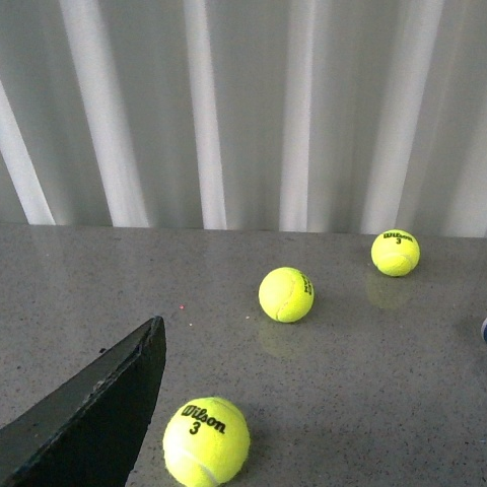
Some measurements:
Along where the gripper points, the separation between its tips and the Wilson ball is 0.114 m.
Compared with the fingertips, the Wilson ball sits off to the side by 0.072 m to the left.
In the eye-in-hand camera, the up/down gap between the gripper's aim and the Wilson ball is 0.209 m down.
